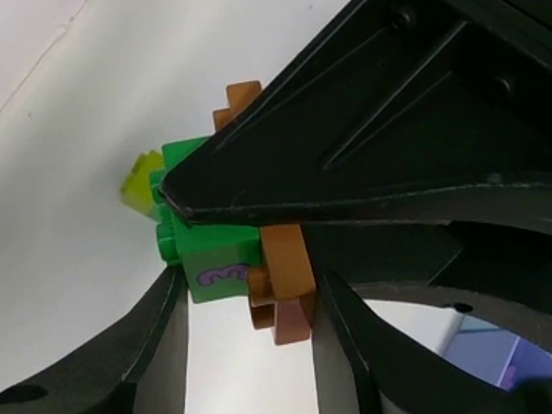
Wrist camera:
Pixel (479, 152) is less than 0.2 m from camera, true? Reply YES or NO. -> YES.
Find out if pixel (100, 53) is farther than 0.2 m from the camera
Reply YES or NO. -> YES.
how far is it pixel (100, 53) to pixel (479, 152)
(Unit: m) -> 0.333 m.
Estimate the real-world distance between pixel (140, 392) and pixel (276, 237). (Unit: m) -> 0.058 m.
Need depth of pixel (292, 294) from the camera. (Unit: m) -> 0.132 m.
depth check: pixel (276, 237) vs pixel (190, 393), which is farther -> Pixel (190, 393).
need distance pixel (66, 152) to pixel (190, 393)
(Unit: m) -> 0.174 m.
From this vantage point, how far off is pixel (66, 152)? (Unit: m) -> 0.380 m.
